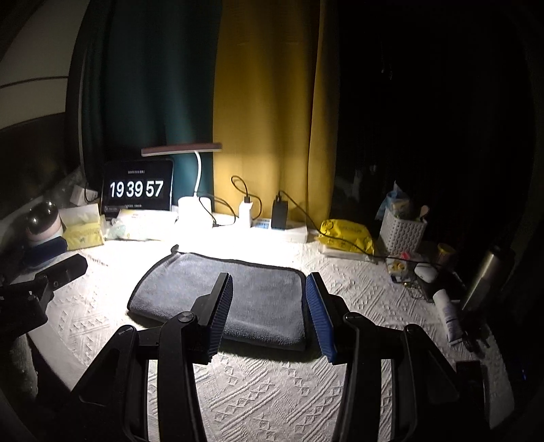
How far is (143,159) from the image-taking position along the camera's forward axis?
0.542m

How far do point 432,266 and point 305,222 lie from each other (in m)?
0.372

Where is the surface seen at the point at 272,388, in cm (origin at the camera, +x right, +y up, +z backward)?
(0.4, -21.0, -20.4)

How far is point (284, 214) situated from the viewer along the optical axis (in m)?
0.520

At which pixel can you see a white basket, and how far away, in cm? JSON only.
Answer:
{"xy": [401, 231], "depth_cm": 43.1}

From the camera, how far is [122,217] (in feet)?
1.565

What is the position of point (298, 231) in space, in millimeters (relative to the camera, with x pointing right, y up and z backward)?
(74, -23, -537)

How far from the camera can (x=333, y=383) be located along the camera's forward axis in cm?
20.9

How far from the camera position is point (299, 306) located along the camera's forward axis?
12.44 inches

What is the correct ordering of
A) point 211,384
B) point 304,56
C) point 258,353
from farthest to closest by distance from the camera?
point 304,56, point 258,353, point 211,384

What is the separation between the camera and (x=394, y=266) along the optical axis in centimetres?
41.1

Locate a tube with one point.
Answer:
(448, 316)

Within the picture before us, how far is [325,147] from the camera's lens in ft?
1.504

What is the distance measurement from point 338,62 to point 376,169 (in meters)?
0.296

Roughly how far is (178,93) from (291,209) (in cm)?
45.5

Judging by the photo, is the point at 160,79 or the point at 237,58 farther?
the point at 160,79

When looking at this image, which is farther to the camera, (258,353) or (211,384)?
(258,353)

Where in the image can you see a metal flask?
(486,275)

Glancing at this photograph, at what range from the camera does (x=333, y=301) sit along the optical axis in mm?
89

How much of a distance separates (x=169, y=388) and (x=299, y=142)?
50.8cm
